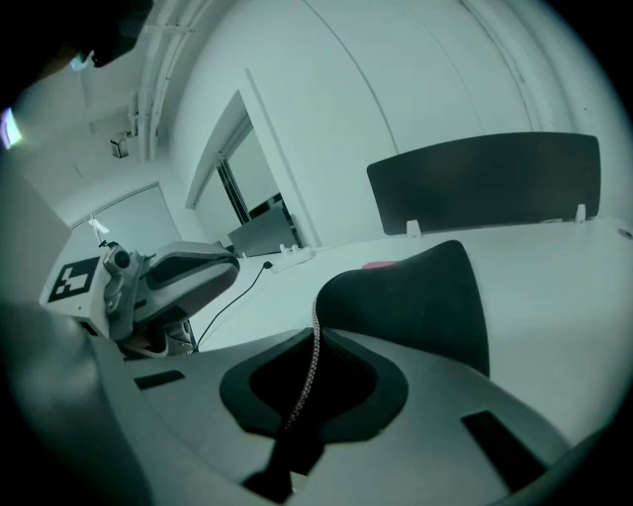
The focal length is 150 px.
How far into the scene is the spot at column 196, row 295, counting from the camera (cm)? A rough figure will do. 10 cm
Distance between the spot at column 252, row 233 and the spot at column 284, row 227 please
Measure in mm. 322 mm
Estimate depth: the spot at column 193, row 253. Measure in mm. 114 mm
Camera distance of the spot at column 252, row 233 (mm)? 936 mm
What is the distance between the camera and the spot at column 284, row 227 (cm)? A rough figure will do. 75 cm
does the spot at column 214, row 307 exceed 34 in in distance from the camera no
